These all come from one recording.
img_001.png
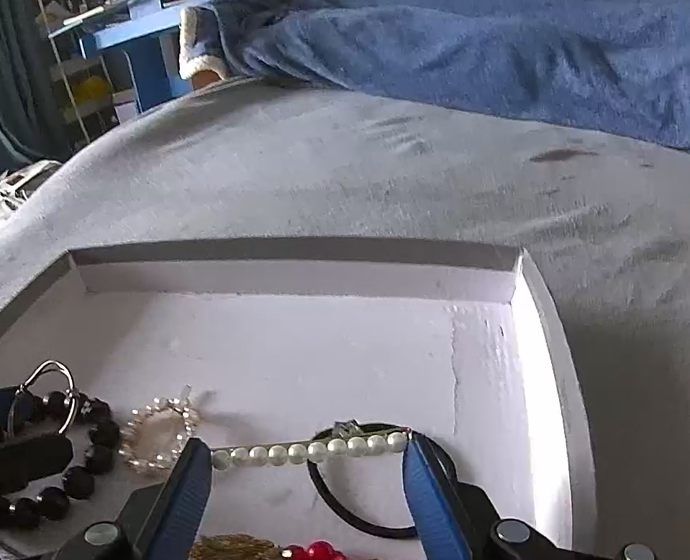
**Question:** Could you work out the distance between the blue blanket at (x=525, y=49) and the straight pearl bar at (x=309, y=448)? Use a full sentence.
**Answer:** The straight-line distance between the blue blanket at (x=525, y=49) and the straight pearl bar at (x=309, y=448) is 31.2 inches.

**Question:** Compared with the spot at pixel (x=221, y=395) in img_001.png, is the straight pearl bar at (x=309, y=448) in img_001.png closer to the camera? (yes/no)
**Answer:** yes

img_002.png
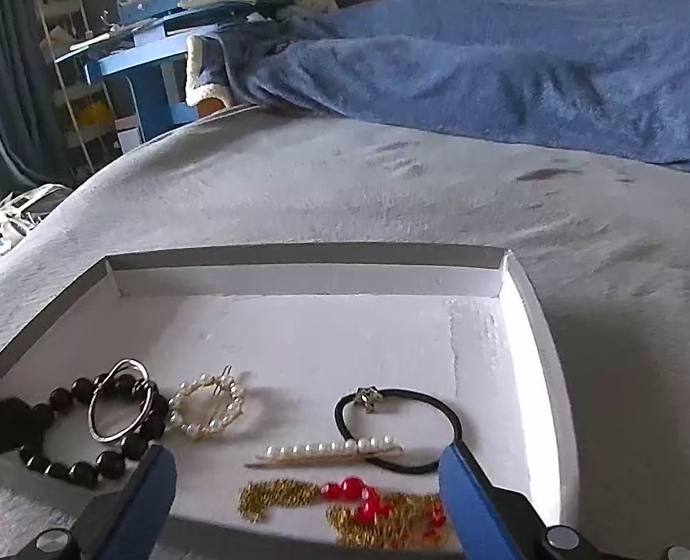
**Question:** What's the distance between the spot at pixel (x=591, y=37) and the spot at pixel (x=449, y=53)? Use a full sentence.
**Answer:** Measured in 3D, the distance from the spot at pixel (x=591, y=37) to the spot at pixel (x=449, y=53) is 13.0 inches.

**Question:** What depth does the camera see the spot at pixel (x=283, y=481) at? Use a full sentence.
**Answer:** The z-distance from the camera to the spot at pixel (x=283, y=481) is 6.6 inches.

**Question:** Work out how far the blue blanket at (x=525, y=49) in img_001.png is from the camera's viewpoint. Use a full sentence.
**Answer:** The blue blanket at (x=525, y=49) in img_001.png lies at roughly 26.7 inches from the camera.

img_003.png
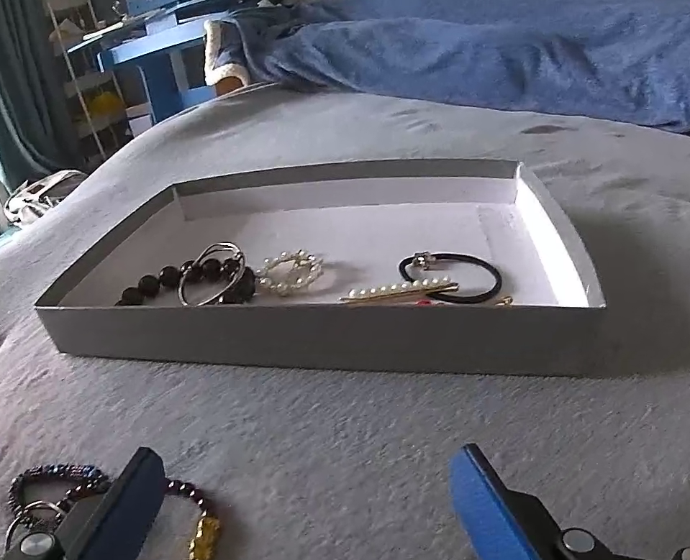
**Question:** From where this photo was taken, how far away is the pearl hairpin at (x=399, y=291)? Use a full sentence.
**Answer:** The z-distance from the camera to the pearl hairpin at (x=399, y=291) is 9.2 inches.

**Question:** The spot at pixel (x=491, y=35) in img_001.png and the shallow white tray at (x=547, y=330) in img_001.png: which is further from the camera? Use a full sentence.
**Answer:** Of the spot at pixel (x=491, y=35) in img_001.png and the shallow white tray at (x=547, y=330) in img_001.png, the one with the larger depth is the spot at pixel (x=491, y=35) in img_001.png.

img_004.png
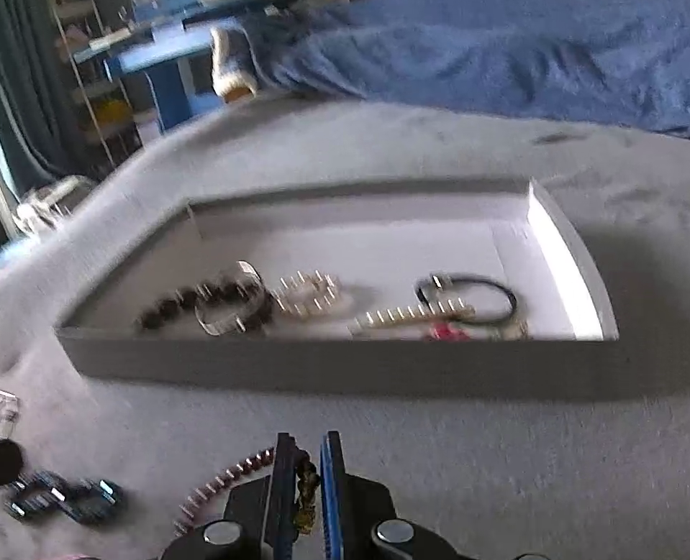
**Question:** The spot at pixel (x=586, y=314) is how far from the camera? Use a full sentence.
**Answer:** The spot at pixel (x=586, y=314) has a depth from the camera of 7.8 inches.

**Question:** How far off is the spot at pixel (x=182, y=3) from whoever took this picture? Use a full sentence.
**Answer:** The distance from the camera to the spot at pixel (x=182, y=3) is 58.6 inches.

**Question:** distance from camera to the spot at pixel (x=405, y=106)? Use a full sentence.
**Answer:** As far as I can tell, the spot at pixel (x=405, y=106) is 33.9 inches from the camera.

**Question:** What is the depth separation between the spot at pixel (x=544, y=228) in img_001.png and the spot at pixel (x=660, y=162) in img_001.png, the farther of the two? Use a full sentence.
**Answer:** Subtracting the depth of the spot at pixel (x=544, y=228) in img_001.png from that of the spot at pixel (x=660, y=162) in img_001.png gives 6.7 inches.

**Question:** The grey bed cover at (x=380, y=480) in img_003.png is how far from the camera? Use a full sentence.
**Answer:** The grey bed cover at (x=380, y=480) in img_003.png is at a depth of 5.6 inches.

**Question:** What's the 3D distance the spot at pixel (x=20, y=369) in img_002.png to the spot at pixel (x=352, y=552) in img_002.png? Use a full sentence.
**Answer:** The distance of the spot at pixel (x=20, y=369) in img_002.png from the spot at pixel (x=352, y=552) in img_002.png is about 9.2 inches.

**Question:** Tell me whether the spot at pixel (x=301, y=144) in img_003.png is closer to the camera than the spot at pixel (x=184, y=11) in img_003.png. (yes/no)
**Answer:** yes

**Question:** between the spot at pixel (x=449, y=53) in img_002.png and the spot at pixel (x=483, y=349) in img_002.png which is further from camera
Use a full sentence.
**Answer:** Of the spot at pixel (x=449, y=53) in img_002.png and the spot at pixel (x=483, y=349) in img_002.png, the one farther from the camera is the spot at pixel (x=449, y=53) in img_002.png.

